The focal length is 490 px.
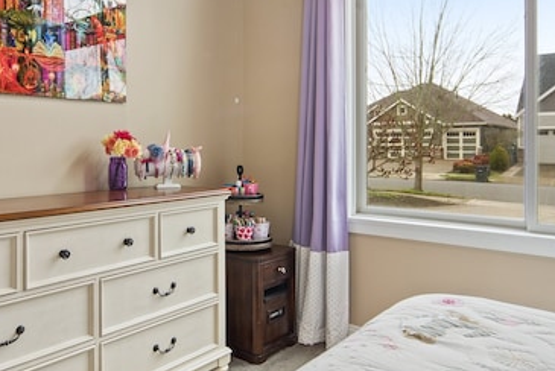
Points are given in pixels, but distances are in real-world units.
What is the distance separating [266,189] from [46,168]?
61.6 inches

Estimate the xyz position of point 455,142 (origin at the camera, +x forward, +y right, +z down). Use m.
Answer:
(2.93, 0.97, -0.24)

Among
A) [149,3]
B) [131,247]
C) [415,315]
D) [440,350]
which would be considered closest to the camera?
[440,350]

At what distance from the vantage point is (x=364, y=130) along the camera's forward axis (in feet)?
10.4

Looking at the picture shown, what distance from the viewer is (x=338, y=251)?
9.75ft

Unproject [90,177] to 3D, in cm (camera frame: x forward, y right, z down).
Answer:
(237, -95, -4)

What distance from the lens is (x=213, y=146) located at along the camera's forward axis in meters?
3.21

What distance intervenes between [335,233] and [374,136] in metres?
0.69

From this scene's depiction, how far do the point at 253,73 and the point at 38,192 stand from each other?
1.76 meters

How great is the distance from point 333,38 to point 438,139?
0.83 m

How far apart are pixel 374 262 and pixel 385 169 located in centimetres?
57

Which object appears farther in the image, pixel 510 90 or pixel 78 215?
pixel 510 90

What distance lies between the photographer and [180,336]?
2.26m

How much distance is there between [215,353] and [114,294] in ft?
2.45

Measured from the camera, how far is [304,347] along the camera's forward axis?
9.88 ft

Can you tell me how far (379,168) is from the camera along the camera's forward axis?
3.18 metres

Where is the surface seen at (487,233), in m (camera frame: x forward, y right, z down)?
(2.68, 1.03, 0.24)

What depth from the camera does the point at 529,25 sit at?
268 cm

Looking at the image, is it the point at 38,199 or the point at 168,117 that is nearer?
the point at 38,199

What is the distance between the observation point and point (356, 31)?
3.14m

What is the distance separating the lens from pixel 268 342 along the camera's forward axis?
2810mm

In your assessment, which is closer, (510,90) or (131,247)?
(131,247)

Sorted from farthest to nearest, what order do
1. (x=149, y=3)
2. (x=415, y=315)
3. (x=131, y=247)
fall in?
(x=149, y=3), (x=131, y=247), (x=415, y=315)
